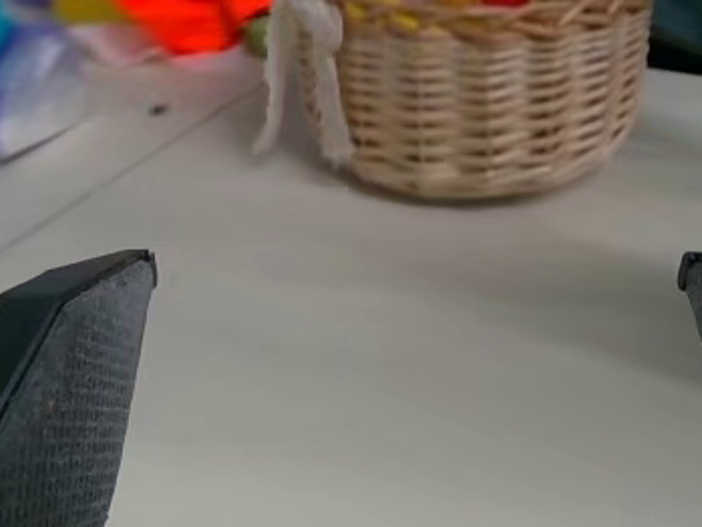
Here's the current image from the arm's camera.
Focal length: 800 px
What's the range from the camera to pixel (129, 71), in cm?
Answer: 59 centimeters
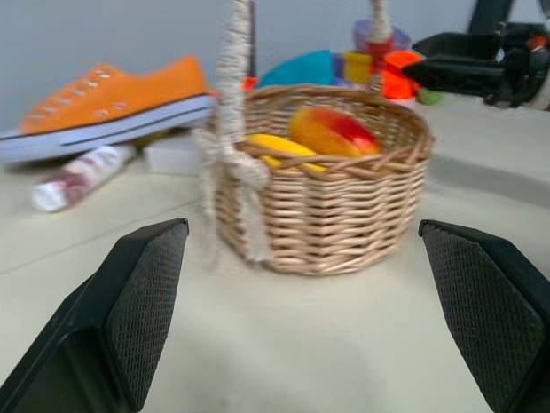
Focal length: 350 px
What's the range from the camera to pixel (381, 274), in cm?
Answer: 28 centimeters
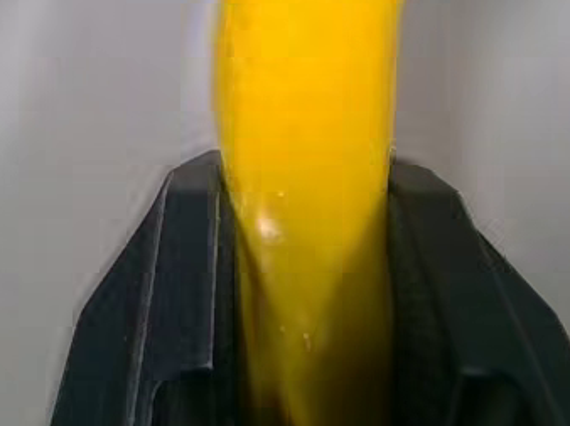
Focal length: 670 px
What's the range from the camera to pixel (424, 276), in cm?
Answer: 7 centimeters
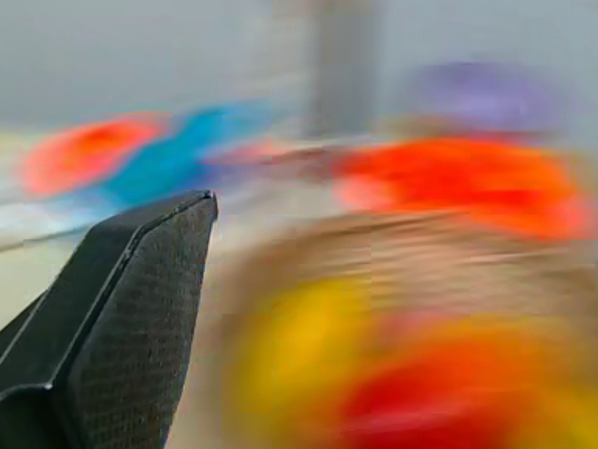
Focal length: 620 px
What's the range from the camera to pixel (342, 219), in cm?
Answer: 28 centimeters
